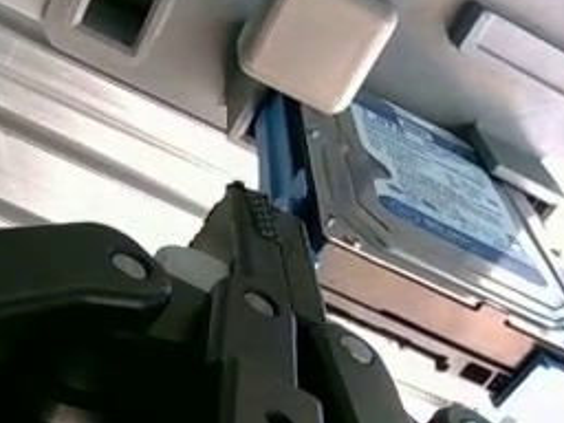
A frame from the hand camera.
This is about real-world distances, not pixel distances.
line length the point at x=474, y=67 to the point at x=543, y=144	4.6 centimeters
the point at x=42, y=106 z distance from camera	35.9 centimeters
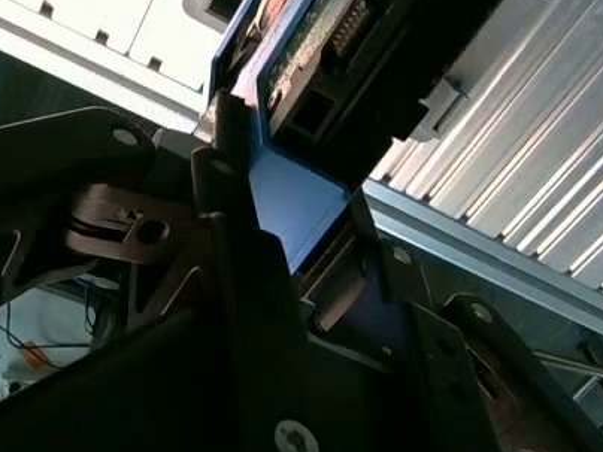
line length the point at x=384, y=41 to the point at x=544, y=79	37.0 centimeters
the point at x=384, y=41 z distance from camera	11.3 centimeters
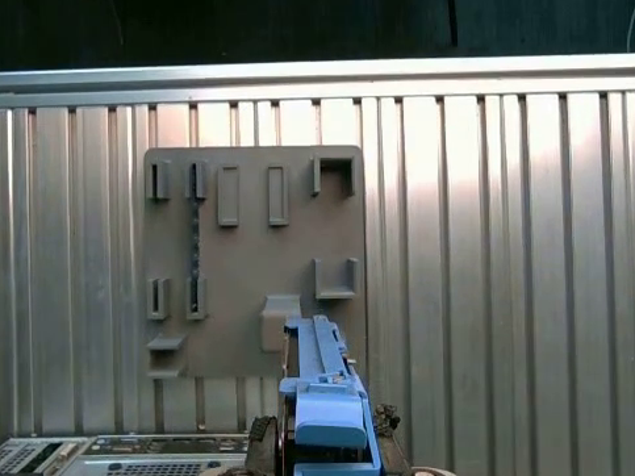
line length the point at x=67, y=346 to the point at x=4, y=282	8.8 centimeters
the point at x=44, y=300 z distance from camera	49.0 centimeters
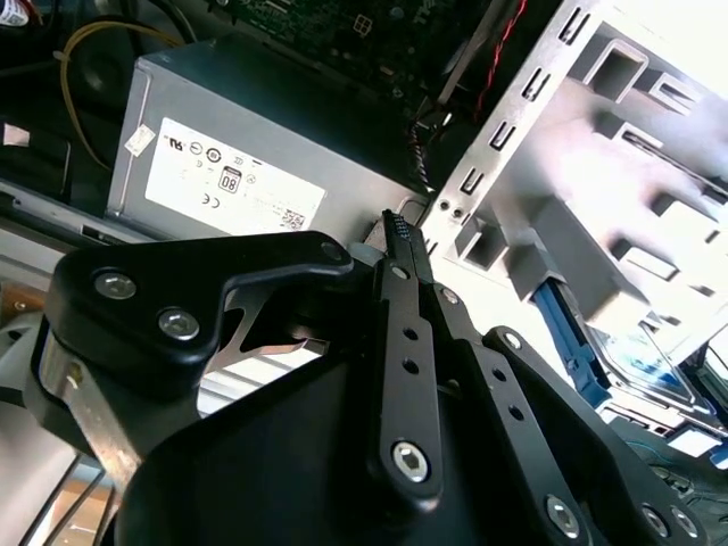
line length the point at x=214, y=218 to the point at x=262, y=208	2.5 centimeters
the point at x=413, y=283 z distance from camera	11.9 centimeters
